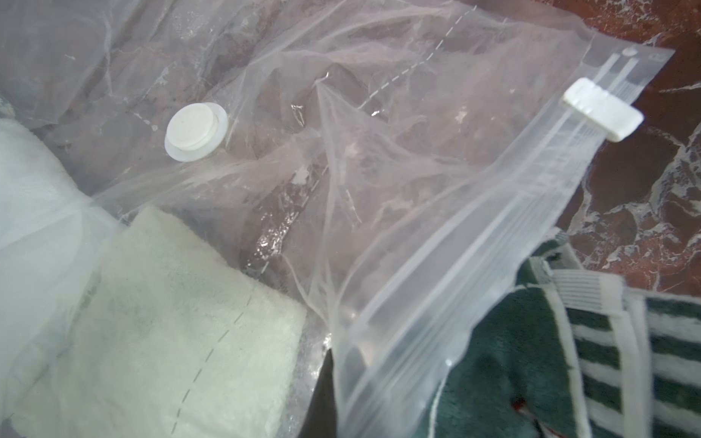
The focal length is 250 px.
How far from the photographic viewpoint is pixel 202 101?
9.27 inches

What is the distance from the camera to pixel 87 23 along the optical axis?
240 millimetres

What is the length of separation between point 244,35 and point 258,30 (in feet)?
0.049

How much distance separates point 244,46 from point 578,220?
34.1 centimetres

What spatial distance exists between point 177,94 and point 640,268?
44.5cm

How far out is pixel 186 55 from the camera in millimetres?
238

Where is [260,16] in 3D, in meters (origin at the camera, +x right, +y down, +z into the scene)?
(-0.087, -0.182, 0.239)

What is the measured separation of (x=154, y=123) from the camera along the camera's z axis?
23.5 cm

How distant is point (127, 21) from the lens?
240 mm

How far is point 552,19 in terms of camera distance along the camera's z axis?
239mm

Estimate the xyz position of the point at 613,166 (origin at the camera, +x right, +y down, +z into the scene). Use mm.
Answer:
(235, -44, 232)

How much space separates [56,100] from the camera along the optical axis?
23.6cm

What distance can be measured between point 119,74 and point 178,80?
0.059 m

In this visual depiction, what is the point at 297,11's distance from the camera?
23.9 centimetres

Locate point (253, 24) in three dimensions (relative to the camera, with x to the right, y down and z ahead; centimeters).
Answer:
(-9.3, -17.5, 23.9)

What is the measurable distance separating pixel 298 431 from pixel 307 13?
32.9cm

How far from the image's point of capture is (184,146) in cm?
22.8

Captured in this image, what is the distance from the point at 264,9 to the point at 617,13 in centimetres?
33.0
